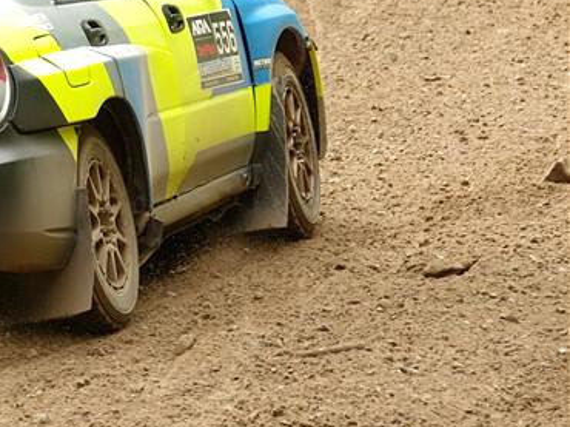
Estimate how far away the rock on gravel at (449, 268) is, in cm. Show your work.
Opposite edges: (422, 270), (477, 262)
Physical size ~ 19.2 cm
Apparent size = sqrt((477 - 422)**2 + (270 - 262)**2) = 56 px
Focal length ~ 3690 px
Depth = focal length * physical size / apparent size = 3690 * 19.2 / 56 = 1265.1 cm
